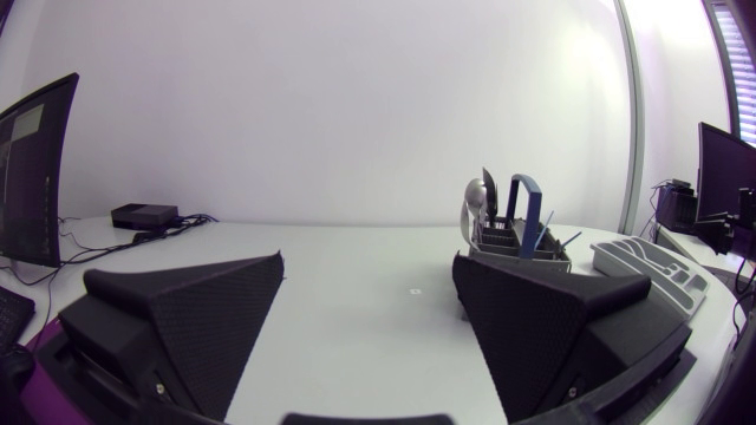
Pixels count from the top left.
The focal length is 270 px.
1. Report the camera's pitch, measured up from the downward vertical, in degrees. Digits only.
75
